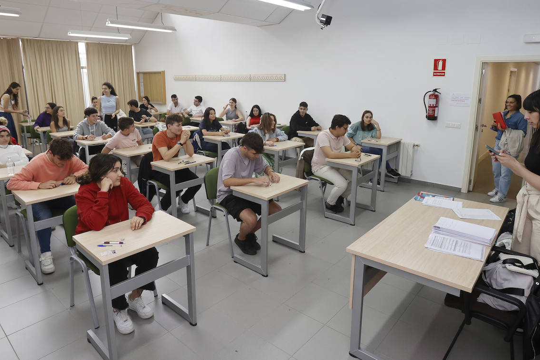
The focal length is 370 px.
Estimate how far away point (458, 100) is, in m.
5.609
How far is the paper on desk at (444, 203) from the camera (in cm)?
289.7
